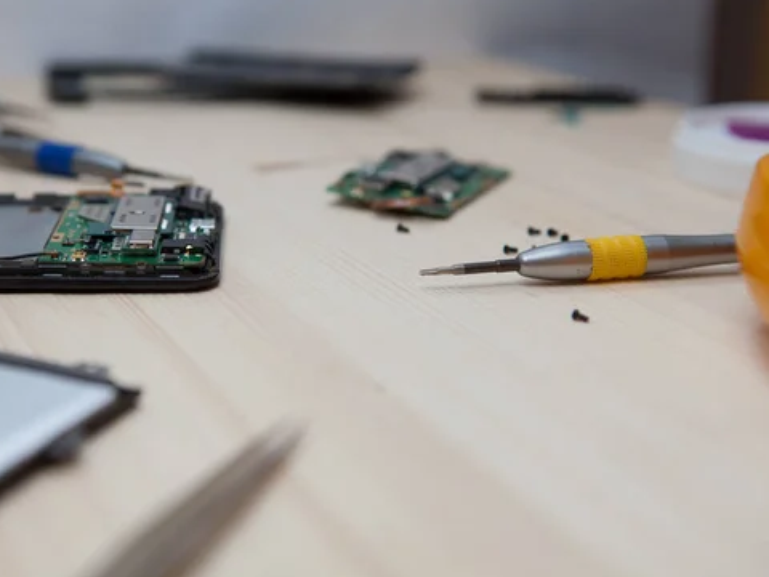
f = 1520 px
### depth from camera for the repair tool at (609, 257)
No need to be exact. Answer in a sentence.
From the viewpoint of this photo, the repair tool at (609, 257) is 458 mm away.

### depth from camera for the screwdriver at (5, 146)
No need to be exact. Answer in a sentence.
From the viewpoint of this photo, the screwdriver at (5, 146) is 584 mm away.

### depth from camera for the yellow screwdriver handle at (619, 257)
No need to be exact. Answer in a sentence.
From the viewpoint of this photo, the yellow screwdriver handle at (619, 257) is 459 mm away.

